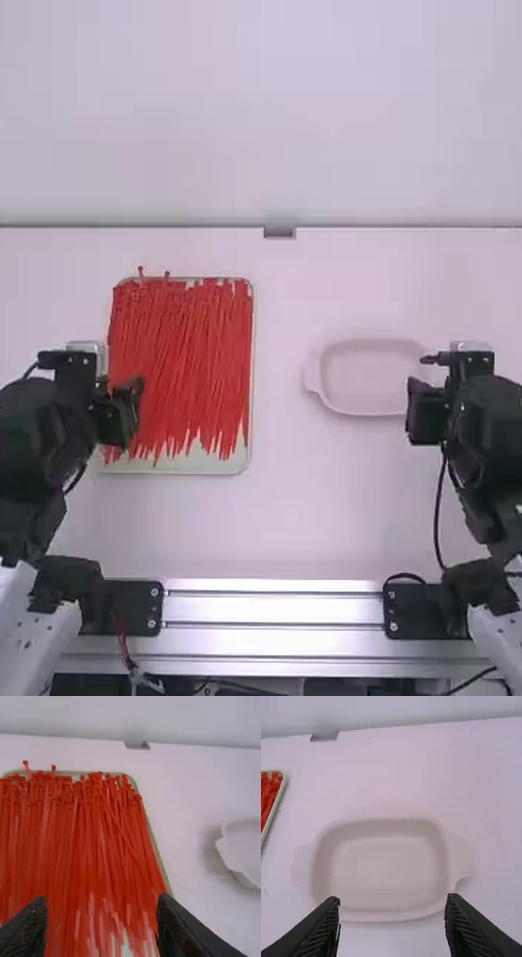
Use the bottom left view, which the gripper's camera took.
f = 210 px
The tray at (158, 850) is located 0.286 m from the end effector's fingertips.
Straight-line range from the fingertips to the white dish at (249, 856): 0.415 m.
